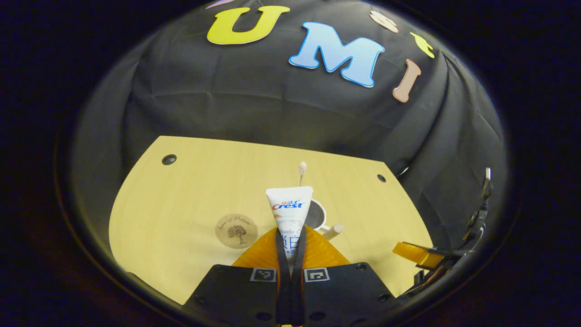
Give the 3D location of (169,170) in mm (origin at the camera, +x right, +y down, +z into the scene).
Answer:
(-340, 17, 300)

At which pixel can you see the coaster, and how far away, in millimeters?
[236,230], 244 millimeters

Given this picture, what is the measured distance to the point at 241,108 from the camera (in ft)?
1.77

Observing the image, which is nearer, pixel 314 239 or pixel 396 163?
pixel 314 239

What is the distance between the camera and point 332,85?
0.51 meters

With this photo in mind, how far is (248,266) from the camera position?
6.9cm

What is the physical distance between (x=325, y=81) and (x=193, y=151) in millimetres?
587

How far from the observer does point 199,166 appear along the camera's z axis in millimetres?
349

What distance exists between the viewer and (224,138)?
2.027ft

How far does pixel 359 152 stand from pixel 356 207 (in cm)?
47.9

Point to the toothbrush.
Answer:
(302, 169)

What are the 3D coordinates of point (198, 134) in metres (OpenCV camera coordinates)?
(-0.447, -0.166, 0.581)

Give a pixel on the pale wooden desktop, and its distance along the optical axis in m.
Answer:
(190,190), 0.277 m

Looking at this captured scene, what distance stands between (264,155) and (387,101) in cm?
69.1

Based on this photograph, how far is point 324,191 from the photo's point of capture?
420mm

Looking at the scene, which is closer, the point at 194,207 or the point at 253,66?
the point at 194,207

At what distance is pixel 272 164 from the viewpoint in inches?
17.85

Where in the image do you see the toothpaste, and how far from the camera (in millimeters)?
[289,213], 135 millimeters

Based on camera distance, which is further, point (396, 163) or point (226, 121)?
point (396, 163)

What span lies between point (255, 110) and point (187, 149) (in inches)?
12.87

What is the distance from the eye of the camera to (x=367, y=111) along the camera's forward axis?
598 millimetres

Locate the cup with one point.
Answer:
[316, 215]
